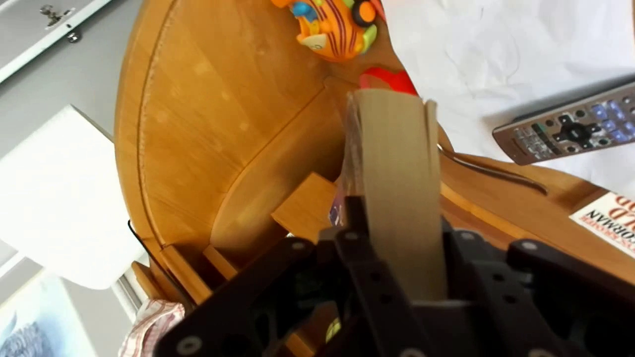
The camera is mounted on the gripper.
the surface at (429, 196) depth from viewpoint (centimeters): 14.5
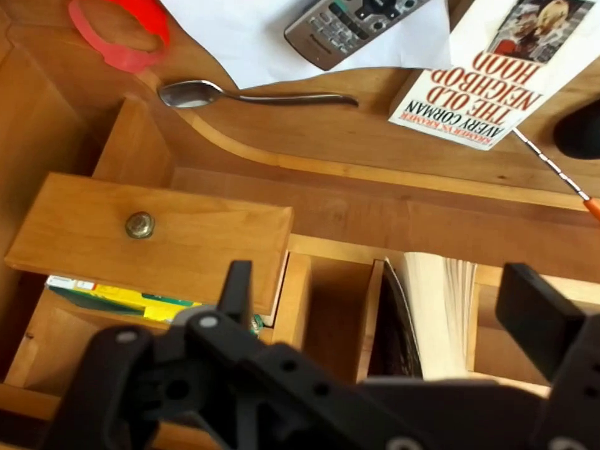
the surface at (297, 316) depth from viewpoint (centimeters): 38.8
